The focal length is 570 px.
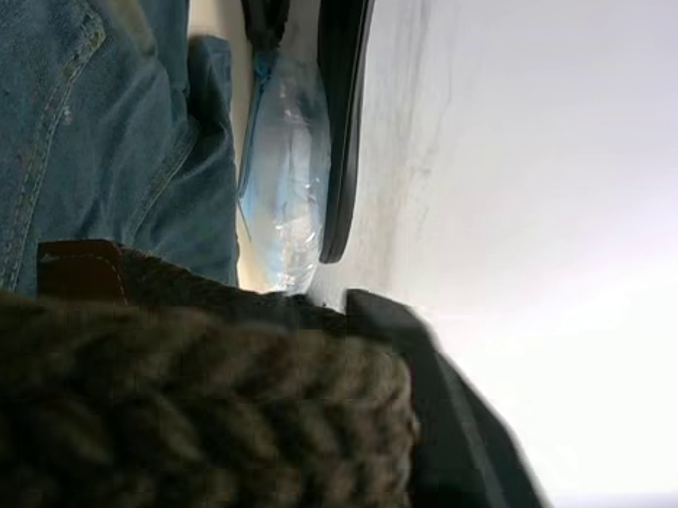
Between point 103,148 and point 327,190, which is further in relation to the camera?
point 327,190

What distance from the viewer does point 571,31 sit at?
0.697 metres

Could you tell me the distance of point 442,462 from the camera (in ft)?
0.209

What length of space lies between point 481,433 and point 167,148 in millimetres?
319

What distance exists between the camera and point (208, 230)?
1.249 ft

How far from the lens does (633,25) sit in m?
0.683

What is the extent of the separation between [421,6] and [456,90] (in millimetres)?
123

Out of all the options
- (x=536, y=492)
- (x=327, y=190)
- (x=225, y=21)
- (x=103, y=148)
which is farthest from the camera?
(x=327, y=190)

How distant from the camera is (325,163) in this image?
0.677 metres

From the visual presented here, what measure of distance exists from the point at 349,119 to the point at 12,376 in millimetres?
601

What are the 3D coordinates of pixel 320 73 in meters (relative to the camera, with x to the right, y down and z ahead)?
(-0.023, -0.204, 0.657)

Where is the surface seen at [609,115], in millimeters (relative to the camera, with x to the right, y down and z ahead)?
(349, -179, 773)

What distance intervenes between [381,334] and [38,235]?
0.636 feet

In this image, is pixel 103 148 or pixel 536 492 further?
pixel 103 148

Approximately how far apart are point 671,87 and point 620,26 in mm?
113

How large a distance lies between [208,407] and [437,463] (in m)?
0.027

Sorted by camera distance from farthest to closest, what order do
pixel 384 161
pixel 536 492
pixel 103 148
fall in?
1. pixel 384 161
2. pixel 103 148
3. pixel 536 492

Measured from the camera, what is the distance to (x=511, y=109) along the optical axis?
0.786 metres

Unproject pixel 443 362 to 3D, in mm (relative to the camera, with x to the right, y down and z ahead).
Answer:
(13, 14, 75)

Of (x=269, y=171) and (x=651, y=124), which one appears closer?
(x=269, y=171)

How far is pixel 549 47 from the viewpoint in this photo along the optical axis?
0.715 metres

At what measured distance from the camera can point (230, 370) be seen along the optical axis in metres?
0.056

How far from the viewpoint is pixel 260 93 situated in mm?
661
